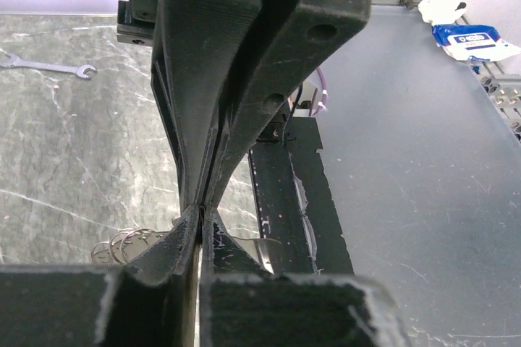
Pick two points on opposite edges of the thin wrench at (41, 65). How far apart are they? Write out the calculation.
Real size: about 14.6 cm
Edges: (6, 60), (86, 72)
Size in pixels = sqrt((86 - 6)^2 + (72 - 60)^2) = 81 px
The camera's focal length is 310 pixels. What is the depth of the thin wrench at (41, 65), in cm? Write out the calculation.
Depth = focal length * real size / size in pixels = 310 * 14.6 / 81 = 55.9 cm
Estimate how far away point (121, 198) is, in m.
0.45
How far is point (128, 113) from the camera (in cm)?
52.5
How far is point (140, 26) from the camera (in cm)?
13.9
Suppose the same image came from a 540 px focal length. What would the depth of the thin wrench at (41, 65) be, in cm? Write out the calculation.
Depth = focal length * real size / size in pixels = 540 * 14.6 / 81 = 97.3 cm
